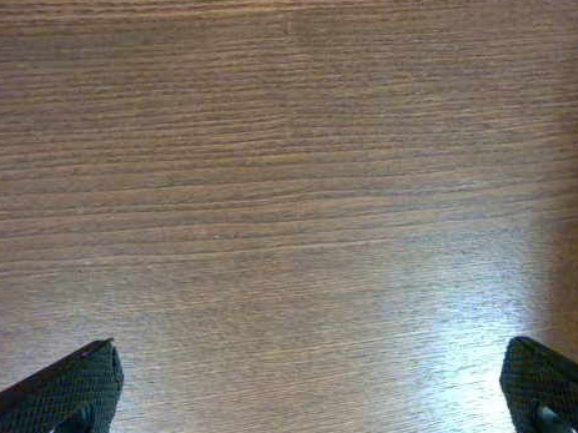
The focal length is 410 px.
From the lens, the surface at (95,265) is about 189 millimetres away.
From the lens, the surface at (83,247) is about 187 millimetres away.
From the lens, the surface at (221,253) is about 191 millimetres away.
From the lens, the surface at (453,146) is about 184 millimetres away.
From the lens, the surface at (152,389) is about 206 millimetres away.
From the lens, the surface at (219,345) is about 202 millimetres away.
